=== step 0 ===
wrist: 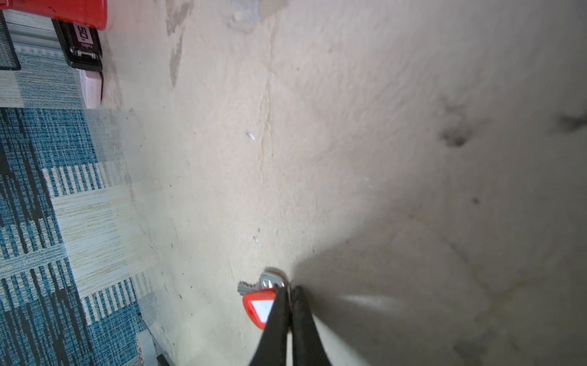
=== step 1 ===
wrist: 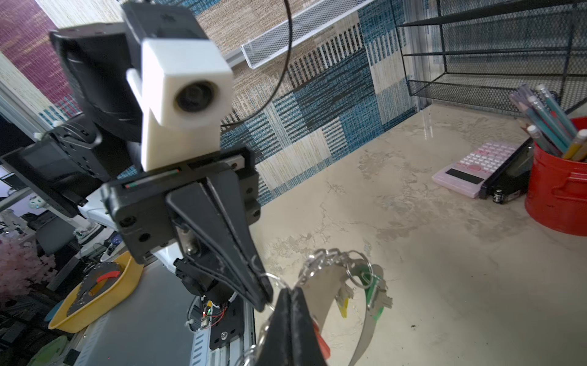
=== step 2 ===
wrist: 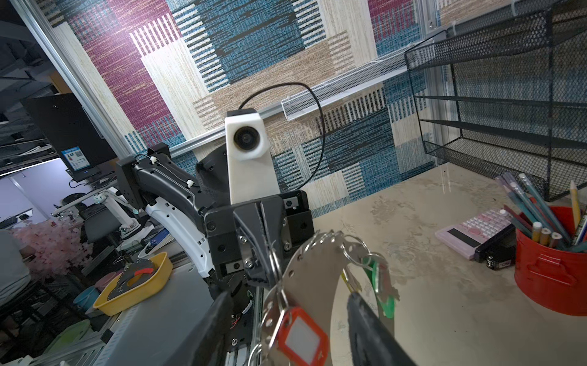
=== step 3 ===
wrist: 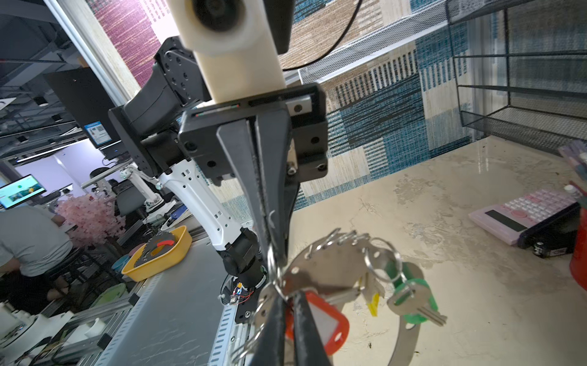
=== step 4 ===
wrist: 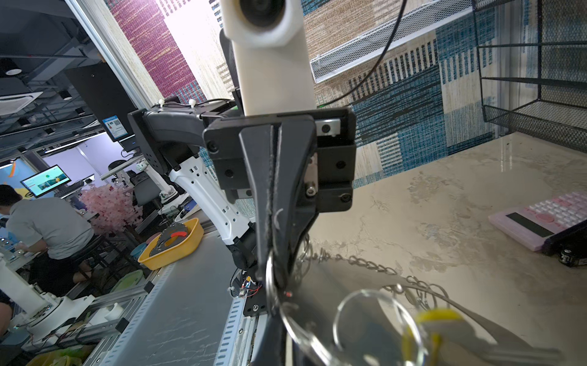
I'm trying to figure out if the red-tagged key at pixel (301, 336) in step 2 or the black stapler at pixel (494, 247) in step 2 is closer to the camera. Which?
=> The red-tagged key.
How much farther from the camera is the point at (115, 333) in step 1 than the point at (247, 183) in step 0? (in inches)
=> 17.2 inches.
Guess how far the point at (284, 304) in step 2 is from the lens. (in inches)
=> 3.8 inches.
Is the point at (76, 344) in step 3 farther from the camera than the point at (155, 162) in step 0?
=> Yes.
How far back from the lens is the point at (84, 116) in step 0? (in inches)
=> 22.4 inches.
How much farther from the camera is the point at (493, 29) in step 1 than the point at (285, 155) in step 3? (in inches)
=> 13.5 inches.
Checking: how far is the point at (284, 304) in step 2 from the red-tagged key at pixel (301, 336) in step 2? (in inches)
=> 0.6 inches.
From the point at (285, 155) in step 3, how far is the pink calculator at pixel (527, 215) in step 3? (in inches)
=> 19.9 inches.
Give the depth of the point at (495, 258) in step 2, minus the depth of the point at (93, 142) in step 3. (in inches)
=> -13.3 inches.
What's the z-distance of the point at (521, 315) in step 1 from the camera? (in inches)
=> 9.7 inches.
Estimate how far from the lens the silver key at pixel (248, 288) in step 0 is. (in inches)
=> 5.1 inches.
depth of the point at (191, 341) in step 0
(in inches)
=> 10.0 inches.
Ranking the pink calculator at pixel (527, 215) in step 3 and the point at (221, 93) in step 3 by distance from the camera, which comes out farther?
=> The pink calculator at pixel (527, 215) in step 3.
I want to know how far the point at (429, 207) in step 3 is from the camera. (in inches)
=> 19.8 inches.
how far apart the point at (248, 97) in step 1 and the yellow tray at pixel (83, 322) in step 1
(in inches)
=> 31.3 inches.
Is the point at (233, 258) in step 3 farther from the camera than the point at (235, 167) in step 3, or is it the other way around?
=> The point at (233, 258) in step 3.
